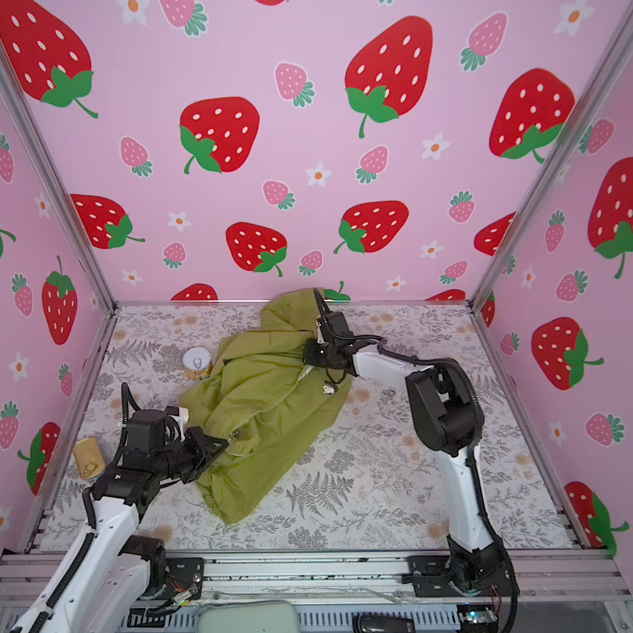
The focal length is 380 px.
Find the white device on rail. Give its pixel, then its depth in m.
(278, 611), 0.694 m
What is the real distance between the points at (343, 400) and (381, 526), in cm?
30.9
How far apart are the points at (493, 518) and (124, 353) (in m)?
1.014
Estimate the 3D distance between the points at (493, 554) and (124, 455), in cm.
64.1
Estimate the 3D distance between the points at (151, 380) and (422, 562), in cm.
77.3
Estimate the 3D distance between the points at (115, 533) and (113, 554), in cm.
2.8
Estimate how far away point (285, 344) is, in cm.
102.7
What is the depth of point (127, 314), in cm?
121.7
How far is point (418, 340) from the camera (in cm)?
115.4
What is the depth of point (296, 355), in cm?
102.8
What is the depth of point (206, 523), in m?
0.828
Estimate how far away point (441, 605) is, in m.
0.729
